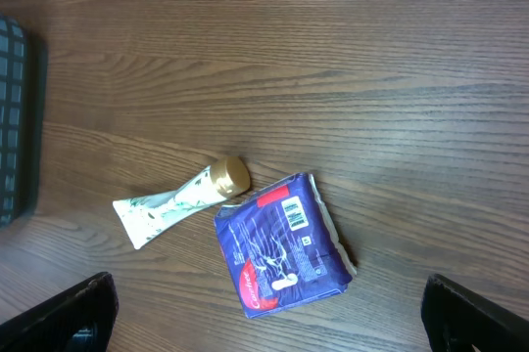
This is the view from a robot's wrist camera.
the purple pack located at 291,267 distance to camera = 32.8 centimetres
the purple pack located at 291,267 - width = 12.5 centimetres
